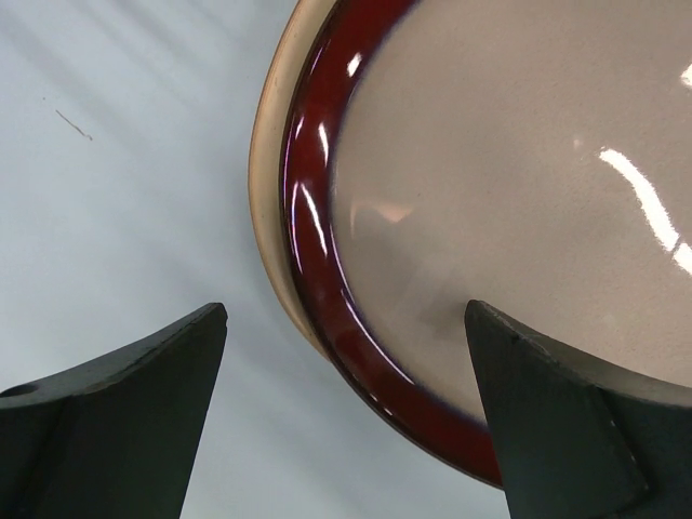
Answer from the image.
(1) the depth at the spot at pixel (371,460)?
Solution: It's 8.4 inches away.
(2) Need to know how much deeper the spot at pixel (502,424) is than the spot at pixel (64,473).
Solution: Around 1.6 inches deeper.
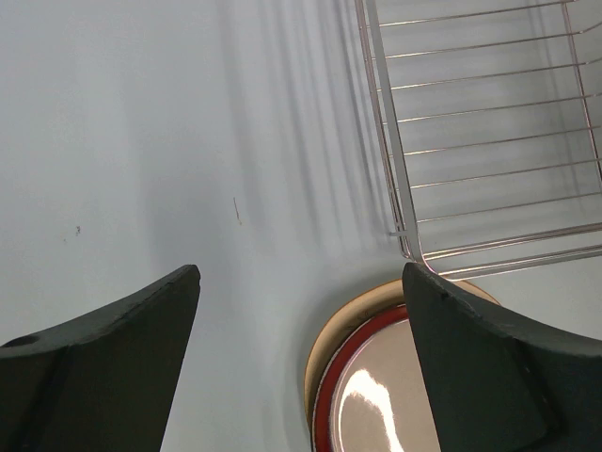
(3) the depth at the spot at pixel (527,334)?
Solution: It's 2.9 inches away.
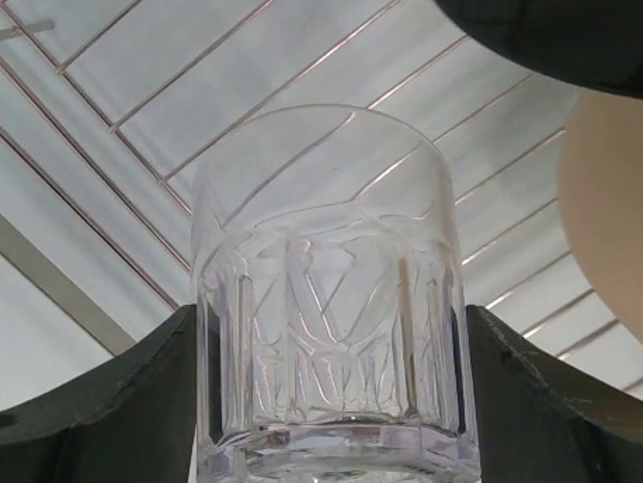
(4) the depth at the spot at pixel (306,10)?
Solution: It's 9.3 inches away.
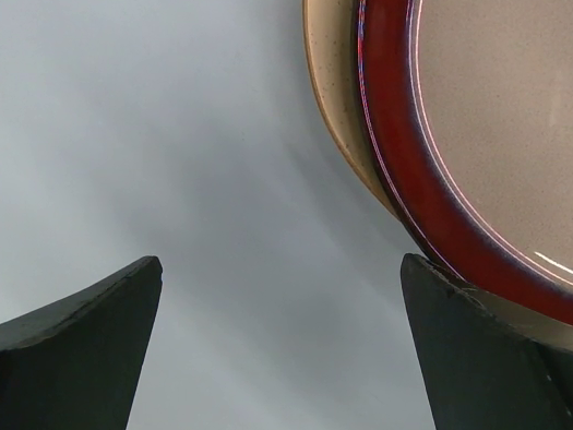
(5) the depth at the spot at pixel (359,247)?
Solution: It's 7.3 inches away.
